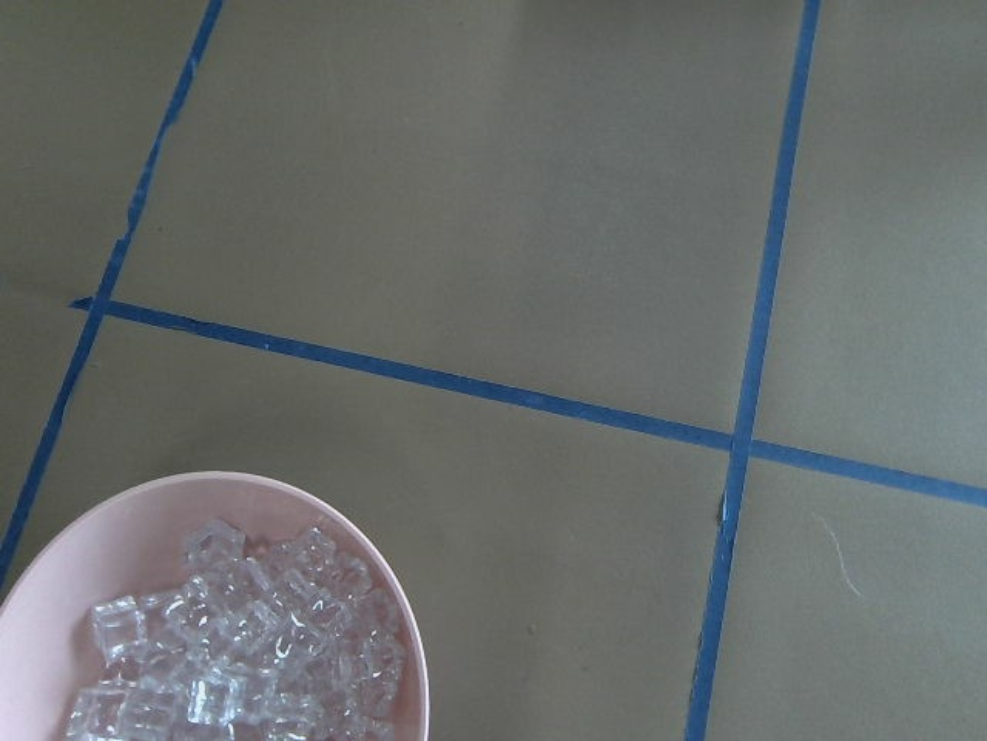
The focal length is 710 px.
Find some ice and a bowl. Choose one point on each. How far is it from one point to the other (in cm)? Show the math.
Ice: at (117, 621), depth ≈ 35.8 cm
Bowl: at (121, 548), depth ≈ 34.9 cm
Difference across the image ≈ 3.9 cm
Depth difference = 35.8 − 34.9 = 0.9 cm
Straight-line distance = √(difference across the image² + depth difference²) = √(3.9² + 0.9²) = 4.0 cm
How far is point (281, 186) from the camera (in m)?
0.464
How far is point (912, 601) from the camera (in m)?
0.386
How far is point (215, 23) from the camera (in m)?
0.496
